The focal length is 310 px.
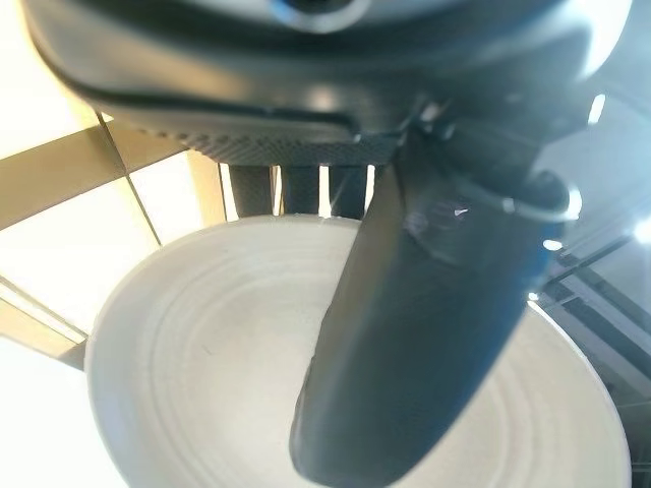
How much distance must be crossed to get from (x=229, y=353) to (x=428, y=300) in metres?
0.105

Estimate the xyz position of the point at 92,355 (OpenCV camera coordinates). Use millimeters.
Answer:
(-86, 34, 109)

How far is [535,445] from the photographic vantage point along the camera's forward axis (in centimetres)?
10.3

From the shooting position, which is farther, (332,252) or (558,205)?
(332,252)

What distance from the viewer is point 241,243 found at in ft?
0.317

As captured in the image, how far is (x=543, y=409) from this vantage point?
99mm

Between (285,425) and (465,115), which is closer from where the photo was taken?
(465,115)

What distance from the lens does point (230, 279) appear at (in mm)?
110

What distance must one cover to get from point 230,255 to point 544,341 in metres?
0.098

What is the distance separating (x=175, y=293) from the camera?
11.0cm

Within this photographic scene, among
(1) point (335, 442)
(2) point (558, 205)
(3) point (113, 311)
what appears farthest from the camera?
(3) point (113, 311)

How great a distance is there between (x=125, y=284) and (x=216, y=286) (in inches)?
1.06

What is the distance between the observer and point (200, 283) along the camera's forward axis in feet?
0.358

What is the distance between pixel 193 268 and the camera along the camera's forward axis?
0.104m

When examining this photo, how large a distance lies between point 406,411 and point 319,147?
0.200 ft

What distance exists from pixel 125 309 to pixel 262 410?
0.073 meters

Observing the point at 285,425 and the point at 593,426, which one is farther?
the point at 285,425

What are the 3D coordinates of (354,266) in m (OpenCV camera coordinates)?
(0.003, 0.002, 0.066)

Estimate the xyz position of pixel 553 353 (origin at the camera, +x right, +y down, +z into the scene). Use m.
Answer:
(0.062, 0.028, 0.091)

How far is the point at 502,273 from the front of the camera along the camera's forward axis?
0.173ft

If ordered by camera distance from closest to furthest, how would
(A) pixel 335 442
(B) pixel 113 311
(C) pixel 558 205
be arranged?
(C) pixel 558 205
(A) pixel 335 442
(B) pixel 113 311

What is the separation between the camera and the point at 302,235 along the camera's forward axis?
9.5 cm

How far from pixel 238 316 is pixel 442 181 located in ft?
0.328
